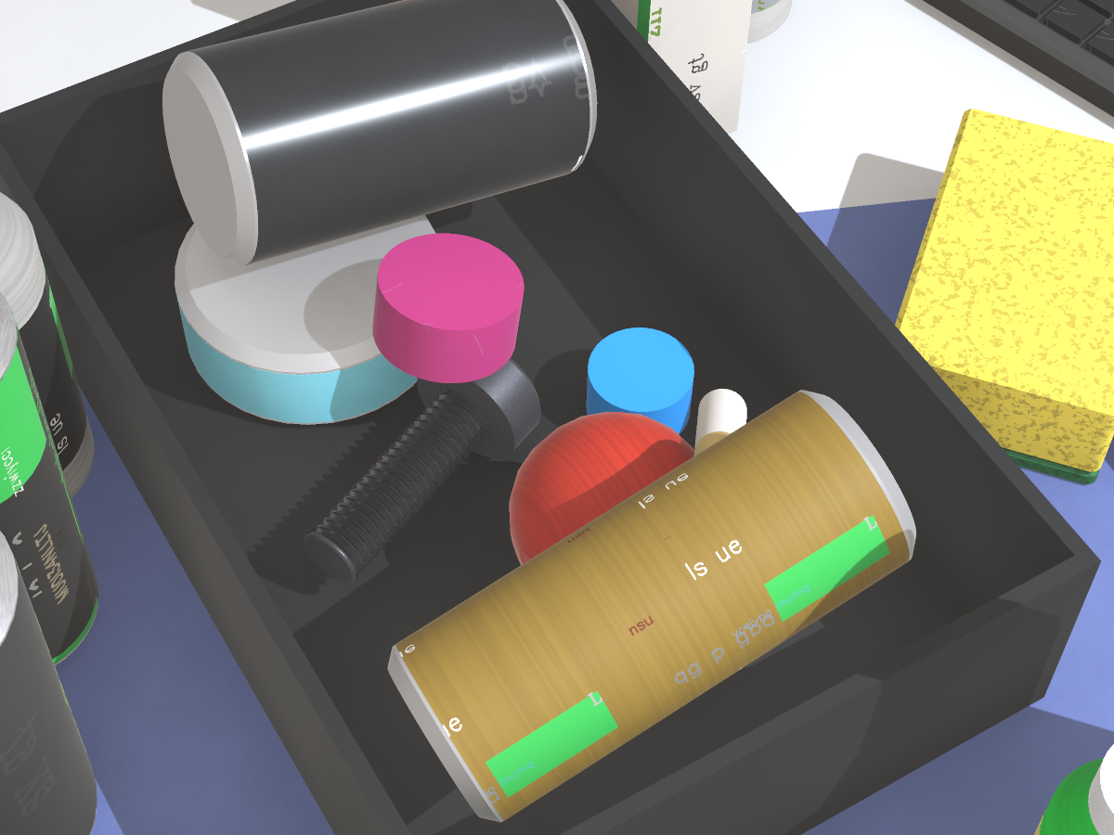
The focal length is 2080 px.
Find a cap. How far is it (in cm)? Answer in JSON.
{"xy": [447, 307], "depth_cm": 61.4}
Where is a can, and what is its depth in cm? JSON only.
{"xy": [654, 603], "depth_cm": 51.5}
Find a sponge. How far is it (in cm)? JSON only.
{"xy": [1023, 290], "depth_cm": 65.2}
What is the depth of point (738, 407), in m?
0.603
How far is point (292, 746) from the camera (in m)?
0.584
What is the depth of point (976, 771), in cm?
59.8
